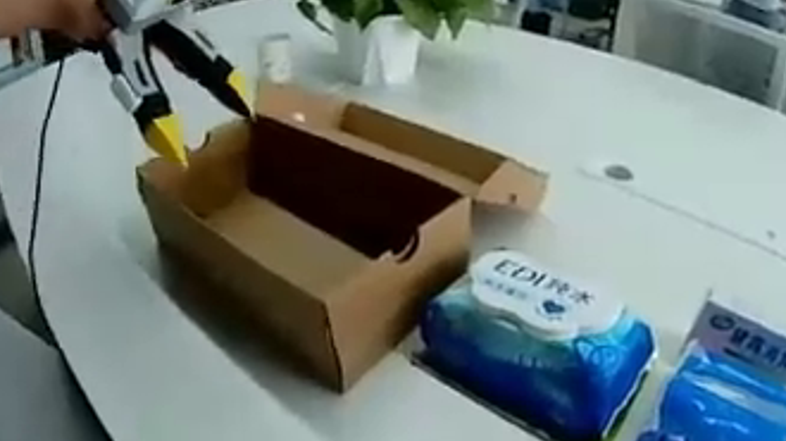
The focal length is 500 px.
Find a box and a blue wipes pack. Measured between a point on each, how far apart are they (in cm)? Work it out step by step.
Box: at (322, 213), depth ≈ 49.6 cm
Blue wipes pack: at (532, 339), depth ≈ 30.8 cm
Difference in the image plane ≈ 20.5 cm
Depth difference = 49.6 - 30.8 = 18.8 cm
Straight-line distance = sqrt(difference in the image plane^2 + depth difference^2) = sqrt(20.5^2 + 18.8^2) = 27.8 cm
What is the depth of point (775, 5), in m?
2.11
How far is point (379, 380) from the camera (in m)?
0.35
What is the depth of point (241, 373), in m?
0.34
